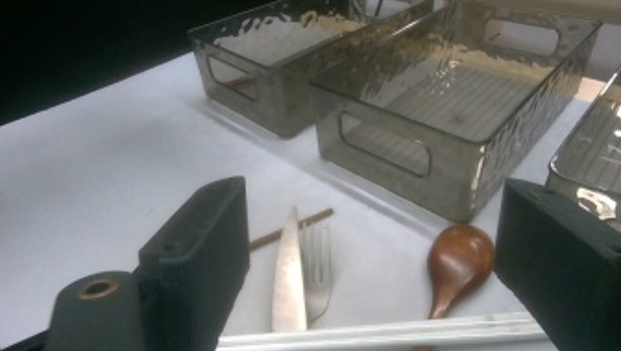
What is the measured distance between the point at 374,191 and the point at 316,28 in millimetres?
326

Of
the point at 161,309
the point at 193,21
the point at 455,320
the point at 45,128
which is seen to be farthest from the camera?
the point at 193,21

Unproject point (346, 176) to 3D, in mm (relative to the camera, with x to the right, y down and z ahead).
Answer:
(32, 1, 349)

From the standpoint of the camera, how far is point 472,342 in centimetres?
22.4

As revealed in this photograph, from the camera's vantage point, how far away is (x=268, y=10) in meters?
0.499

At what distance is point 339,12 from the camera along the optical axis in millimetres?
584

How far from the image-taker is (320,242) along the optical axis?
11.64 inches

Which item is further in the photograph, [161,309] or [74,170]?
[74,170]

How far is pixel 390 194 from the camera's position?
325mm

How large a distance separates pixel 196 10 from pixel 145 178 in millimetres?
396

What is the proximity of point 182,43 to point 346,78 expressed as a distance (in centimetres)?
41.6

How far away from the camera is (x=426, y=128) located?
0.857 ft

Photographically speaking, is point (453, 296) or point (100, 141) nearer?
point (453, 296)

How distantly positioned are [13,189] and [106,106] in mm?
145

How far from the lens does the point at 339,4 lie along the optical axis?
0.577m

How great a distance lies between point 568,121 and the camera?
1.233 ft

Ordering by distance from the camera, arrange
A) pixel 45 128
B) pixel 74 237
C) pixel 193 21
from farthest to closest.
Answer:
pixel 193 21 > pixel 45 128 > pixel 74 237

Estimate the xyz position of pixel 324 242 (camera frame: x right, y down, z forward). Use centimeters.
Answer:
(1.1, 4.9, 29.5)

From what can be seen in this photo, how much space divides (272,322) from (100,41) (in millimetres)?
524

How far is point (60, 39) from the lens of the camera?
0.556 metres

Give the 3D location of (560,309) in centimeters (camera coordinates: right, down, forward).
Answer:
(4.8, 2.6, 7.4)

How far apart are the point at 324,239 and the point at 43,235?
22.9 centimetres

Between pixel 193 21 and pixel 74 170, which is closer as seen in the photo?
pixel 74 170
